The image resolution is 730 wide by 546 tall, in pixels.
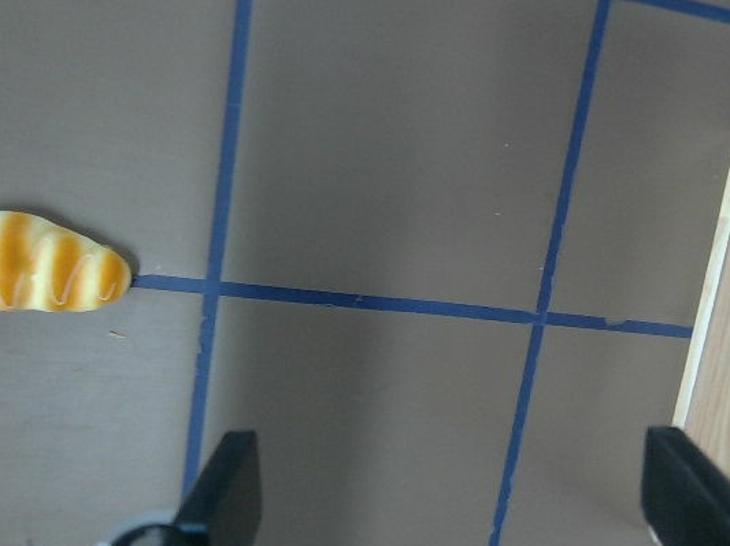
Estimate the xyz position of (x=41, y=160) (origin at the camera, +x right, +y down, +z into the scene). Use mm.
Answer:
(-203, -70, 418)

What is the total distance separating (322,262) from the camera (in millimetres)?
453

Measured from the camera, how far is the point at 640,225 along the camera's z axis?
480 mm

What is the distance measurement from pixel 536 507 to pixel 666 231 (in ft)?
0.801

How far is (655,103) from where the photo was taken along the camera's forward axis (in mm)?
464

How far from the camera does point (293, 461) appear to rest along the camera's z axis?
47.7 cm

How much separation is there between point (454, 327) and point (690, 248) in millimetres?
199

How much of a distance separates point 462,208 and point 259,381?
0.191 meters

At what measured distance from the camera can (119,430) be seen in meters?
0.455

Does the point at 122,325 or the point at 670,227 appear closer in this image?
the point at 122,325

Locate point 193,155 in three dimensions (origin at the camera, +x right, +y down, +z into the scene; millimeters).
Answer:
(-111, -77, 429)

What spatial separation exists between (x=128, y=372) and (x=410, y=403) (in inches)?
7.92

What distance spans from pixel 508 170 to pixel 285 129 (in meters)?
0.160

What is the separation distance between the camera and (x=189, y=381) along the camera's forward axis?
455 mm

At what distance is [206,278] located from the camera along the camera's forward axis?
1.457 feet

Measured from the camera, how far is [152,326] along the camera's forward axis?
1.460 ft

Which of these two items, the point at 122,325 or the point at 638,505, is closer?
the point at 122,325

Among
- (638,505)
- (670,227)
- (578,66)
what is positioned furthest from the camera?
(638,505)

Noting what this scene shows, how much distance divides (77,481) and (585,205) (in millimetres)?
415

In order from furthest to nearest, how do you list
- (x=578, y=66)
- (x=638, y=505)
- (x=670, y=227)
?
1. (x=638, y=505)
2. (x=670, y=227)
3. (x=578, y=66)

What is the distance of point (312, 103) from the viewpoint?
0.433 metres

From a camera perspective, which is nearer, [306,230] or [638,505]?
[306,230]

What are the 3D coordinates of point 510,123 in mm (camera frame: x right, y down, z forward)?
(103, -106, 452)
